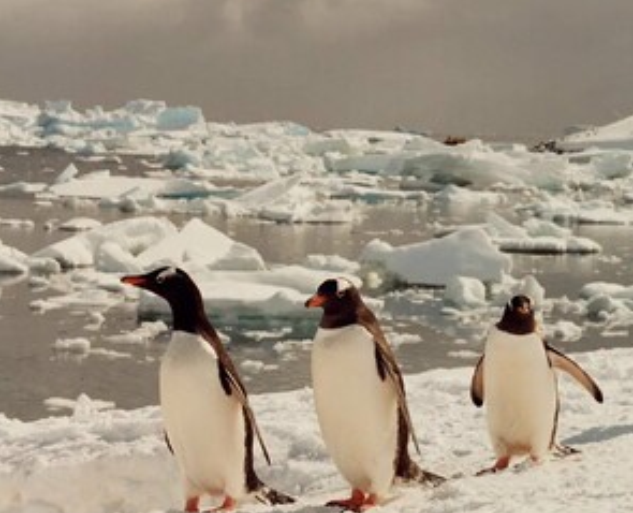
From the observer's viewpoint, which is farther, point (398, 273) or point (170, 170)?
point (170, 170)

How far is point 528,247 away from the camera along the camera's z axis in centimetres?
2519

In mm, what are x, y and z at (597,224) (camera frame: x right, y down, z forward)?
(7232, -831, 32864)

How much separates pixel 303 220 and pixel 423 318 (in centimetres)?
1516

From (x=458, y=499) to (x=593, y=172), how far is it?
133ft

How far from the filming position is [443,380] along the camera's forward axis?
9.16 m

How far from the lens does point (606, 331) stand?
607 inches

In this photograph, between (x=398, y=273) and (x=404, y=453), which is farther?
(x=398, y=273)

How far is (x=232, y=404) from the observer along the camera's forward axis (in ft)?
17.8

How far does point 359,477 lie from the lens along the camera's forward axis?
5314 millimetres

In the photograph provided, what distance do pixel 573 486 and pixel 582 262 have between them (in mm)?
18810

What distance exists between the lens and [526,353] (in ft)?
20.1

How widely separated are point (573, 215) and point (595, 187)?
510 inches

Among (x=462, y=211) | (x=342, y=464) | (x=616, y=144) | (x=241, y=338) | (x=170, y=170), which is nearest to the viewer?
(x=342, y=464)

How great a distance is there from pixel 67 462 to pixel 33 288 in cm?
1169

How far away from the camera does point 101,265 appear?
20531mm

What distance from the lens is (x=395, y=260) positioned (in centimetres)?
2051

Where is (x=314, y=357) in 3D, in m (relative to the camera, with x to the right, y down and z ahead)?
(-0.01, 0.42, 5.38)

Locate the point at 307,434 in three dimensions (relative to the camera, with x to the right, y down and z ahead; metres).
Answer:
(-0.05, 1.03, 7.50)

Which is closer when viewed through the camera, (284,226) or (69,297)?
(69,297)

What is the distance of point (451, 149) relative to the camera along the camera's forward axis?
144 feet

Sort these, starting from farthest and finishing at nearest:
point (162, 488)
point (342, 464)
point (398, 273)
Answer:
point (398, 273) → point (162, 488) → point (342, 464)

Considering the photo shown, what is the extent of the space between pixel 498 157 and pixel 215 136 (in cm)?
3674
